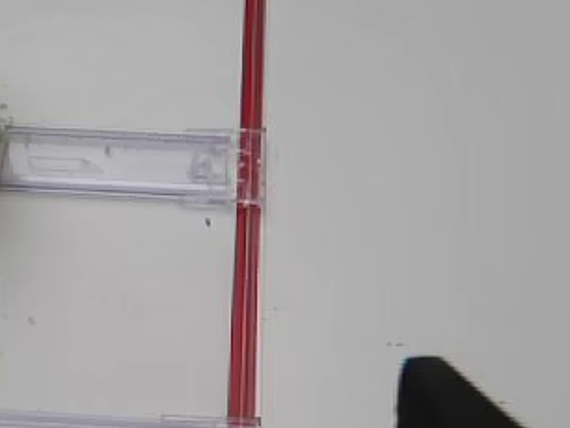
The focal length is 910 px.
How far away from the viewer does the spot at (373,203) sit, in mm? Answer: 398
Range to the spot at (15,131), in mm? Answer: 401
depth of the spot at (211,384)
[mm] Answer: 348
